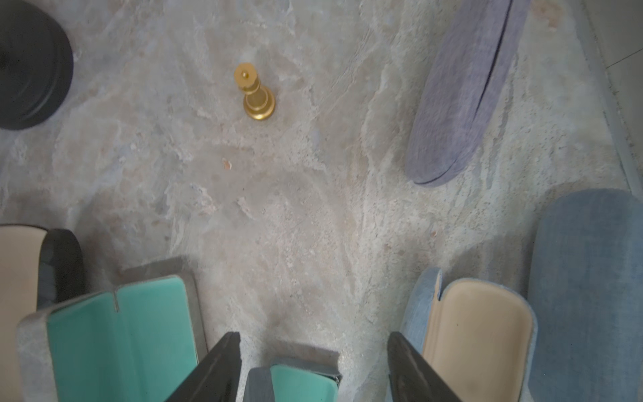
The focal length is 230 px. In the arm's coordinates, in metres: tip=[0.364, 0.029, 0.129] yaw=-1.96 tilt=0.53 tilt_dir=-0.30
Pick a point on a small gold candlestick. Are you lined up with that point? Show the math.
Small gold candlestick: pixel (260, 98)
Where the gripper would land: (321, 277)
Gap right in the picture ≈ -0.053 m
Gap up in the picture ≈ 0.147 m
Picture right, in the arm's axes = (cos(yaw), sin(yaw)) = (cos(-1.96), sin(-1.96)) = (-0.379, -0.925)
Picture up, in the arm's axes = (-sin(yaw), cos(yaw)) = (0.925, -0.379)
Move = gap right × picture right + gap up × picture up = -0.053 × (-0.379, -0.925) + 0.147 × (0.925, -0.379) = (0.156, -0.007) m
Goal = tip + move = (0.364, 0.029) + (0.156, -0.007) = (0.520, 0.022) m
Length of the move = √(0.156² + (-0.007)²) = 0.156 m
Lined up (within 0.02 m)? 0.156 ≥ 0.02, so no
